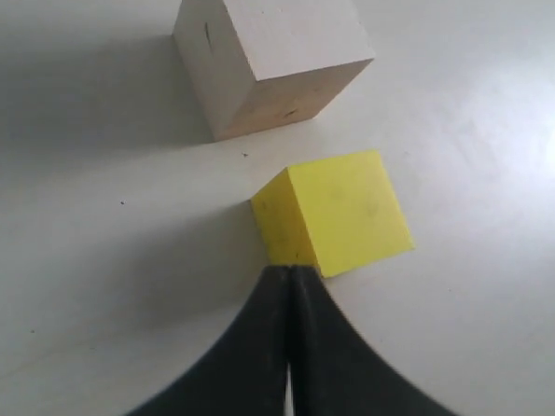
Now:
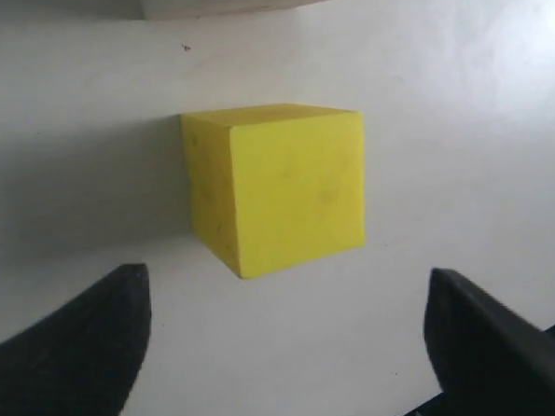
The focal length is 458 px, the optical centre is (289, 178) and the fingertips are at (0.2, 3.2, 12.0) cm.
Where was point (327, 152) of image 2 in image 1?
[361, 177]
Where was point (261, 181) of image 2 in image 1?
[319, 201]
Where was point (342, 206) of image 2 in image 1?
[386, 217]
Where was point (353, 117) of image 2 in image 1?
[372, 151]
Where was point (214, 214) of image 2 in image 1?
[291, 249]
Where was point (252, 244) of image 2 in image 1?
[324, 249]
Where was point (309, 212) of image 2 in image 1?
[361, 223]
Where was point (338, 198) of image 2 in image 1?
[379, 211]
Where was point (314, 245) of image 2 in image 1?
[374, 249]
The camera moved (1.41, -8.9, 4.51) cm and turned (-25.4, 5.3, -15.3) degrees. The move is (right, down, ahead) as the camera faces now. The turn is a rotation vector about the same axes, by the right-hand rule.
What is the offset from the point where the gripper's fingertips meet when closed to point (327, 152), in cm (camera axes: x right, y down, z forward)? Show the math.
Match in image 1: (361, 177)
Lens distortion: small
Corrected for the turn = (361, 177) rotated by (25.4, -5.3, 15.3) degrees = (349, -21)
Parallax in y = -21 - 152 = -173 px
Pixels from centre = -21 - 178 = -199 px
Depth = (focal length × move down - pixels from centre × move ahead) / parallax = (458 × (-8.9) - (-199) × 4.51) / (-173) = (-4076.2 - (-897.49)) / (-173) = -3178.71 / (-173) = 18.4 cm
Right of the camera = (x - centre x) × depth / focal length = (327 - 289) × 18.4 / 458 = 1.5 cm
Down from the camera = (y - centre y) × depth / focal length = (152 - 178) × 18.4 / 458 = -1.0 cm
From the fingertips = (right, down, depth) - fingertips = (1.5, -1.0, 18.4) - (0.2, 3.2, 12.0) = (1.3, -4.2, 6.4) cm
Between the fingers? no
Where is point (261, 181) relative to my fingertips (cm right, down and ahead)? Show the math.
Match in image 1: (319, 201)
Lens distortion: small
Corrected for the turn = (319, 201) rotated by (25.4, -5.3, 15.3) degrees = (298, -7)
Parallax in y = -7 - 181 = -188 px
Pixels from centre = -7 - 178 = -185 px
Depth = (focal length × move down - pixels from centre × move ahead) / parallax = (458 × (-8.9) - (-185) × 4.51) / (-188) = (-4076.2 - (-834.35)) / (-188) = -3241.85 / (-188) = 17.2 cm
Right of the camera = (x - centre x) × depth / focal length = (261 - 289) × 17.2 / 458 = -1.1 cm
Down from the camera = (y - centre y) × depth / focal length = (181 - 178) × 17.2 / 458 = 0.1 cm
From the fingertips = (right, down, depth) - fingertips = (-1.1, 0.1, 17.2) - (0.2, 3.2, 12.0) = (-1.3, -3.1, 5.2) cm
Between the fingers? no
